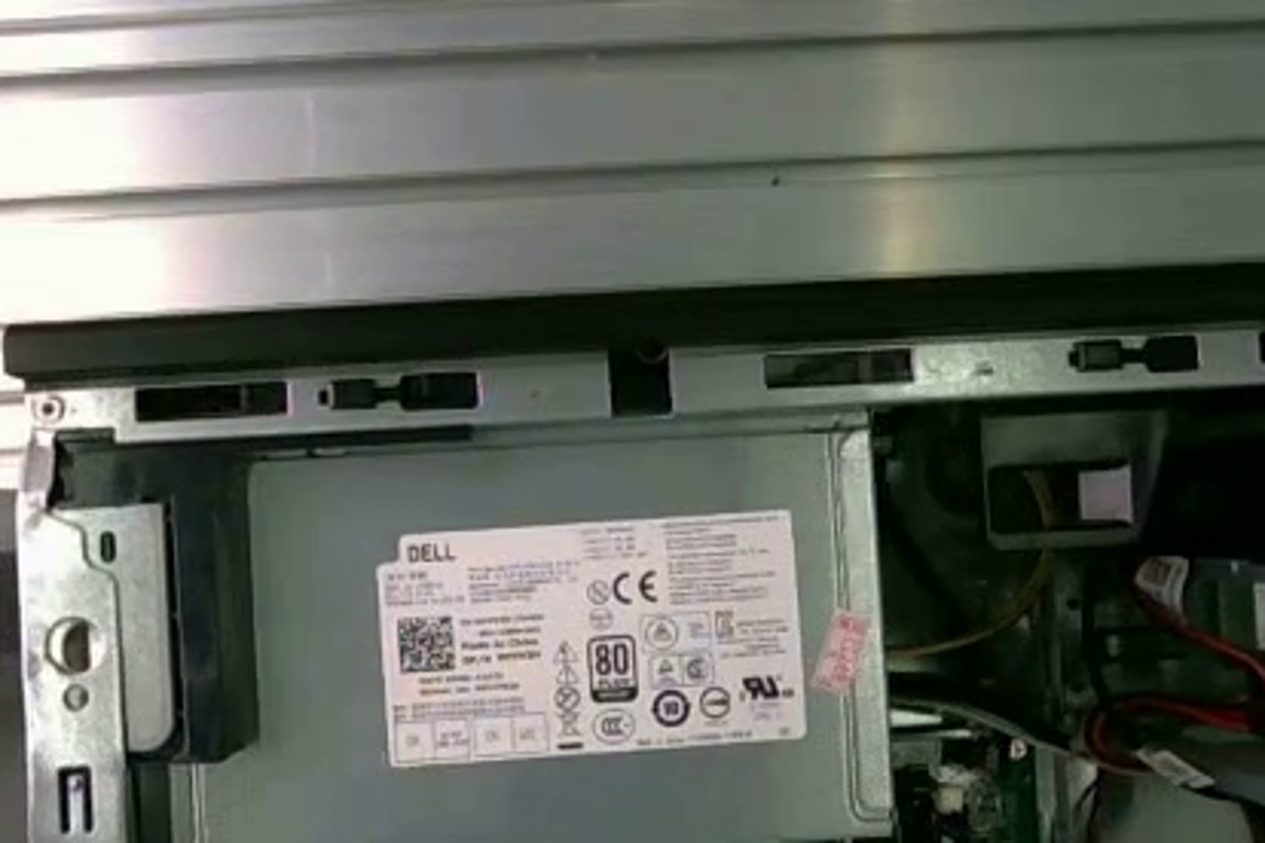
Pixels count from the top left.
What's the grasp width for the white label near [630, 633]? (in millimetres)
Something like 42 mm.
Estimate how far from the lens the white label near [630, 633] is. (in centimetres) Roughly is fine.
Its depth is about 22 cm.
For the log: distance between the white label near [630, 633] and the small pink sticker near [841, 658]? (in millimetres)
About 40 mm, straight-line.
